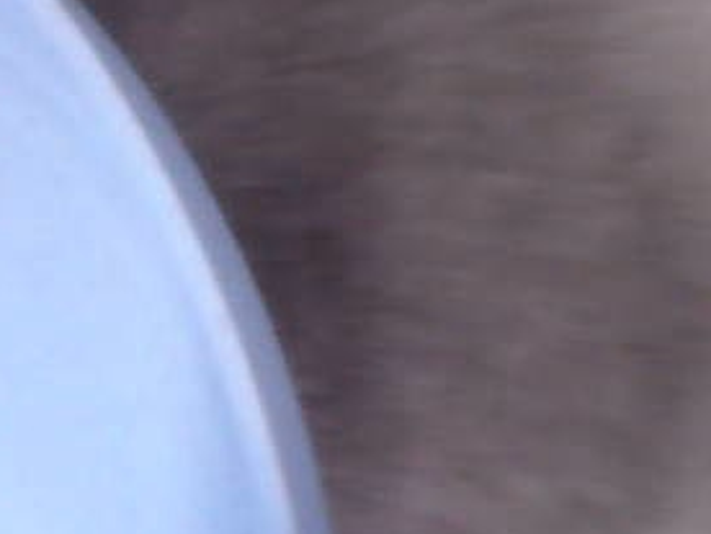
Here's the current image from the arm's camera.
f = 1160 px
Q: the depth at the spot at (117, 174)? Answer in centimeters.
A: Approx. 13.0 cm
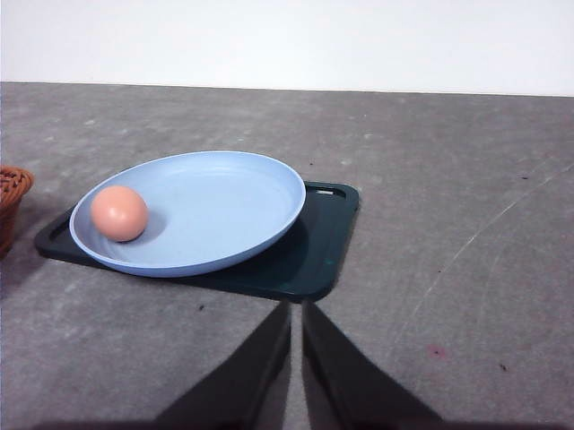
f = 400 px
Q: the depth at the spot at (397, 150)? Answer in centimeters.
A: Approx. 49.0 cm
